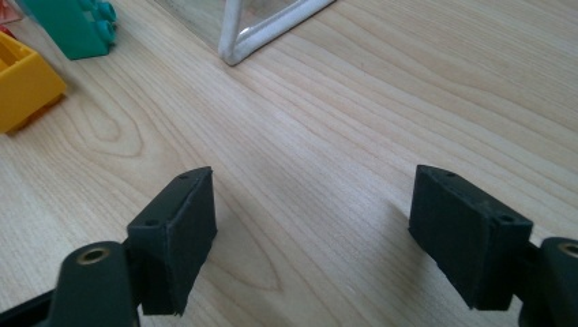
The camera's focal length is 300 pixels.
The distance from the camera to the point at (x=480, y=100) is 13.5 centimeters.
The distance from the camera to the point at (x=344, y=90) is 13.8 centimeters.
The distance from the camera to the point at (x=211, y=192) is 8.7 centimeters.
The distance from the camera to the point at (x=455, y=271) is 7.0 centimeters.
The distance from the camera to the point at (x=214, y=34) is 15.7 centimeters.
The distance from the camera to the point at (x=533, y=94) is 13.7 centimeters.
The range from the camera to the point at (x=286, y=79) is 14.1 centimeters.
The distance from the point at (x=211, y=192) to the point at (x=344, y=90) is 8.2 centimeters.
